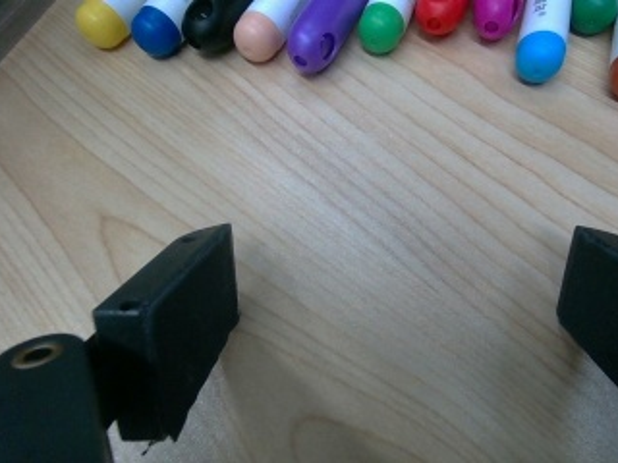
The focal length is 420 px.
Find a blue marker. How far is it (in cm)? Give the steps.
Location: (539, 37)
Edge pixels: (520, 37), (564, 43)
Size in pixels = √((564 - 520)² + (43 - 37)²) = 44 px
True size ≈ 1.3 cm
Depth = focal length · true size / size in pixels = 420 · 1.3 / 44 = 12.4 cm
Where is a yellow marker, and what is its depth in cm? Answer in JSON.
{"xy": [111, 20], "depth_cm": 13.8}
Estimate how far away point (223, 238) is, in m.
0.085
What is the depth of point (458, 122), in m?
0.130
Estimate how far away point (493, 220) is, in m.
0.113
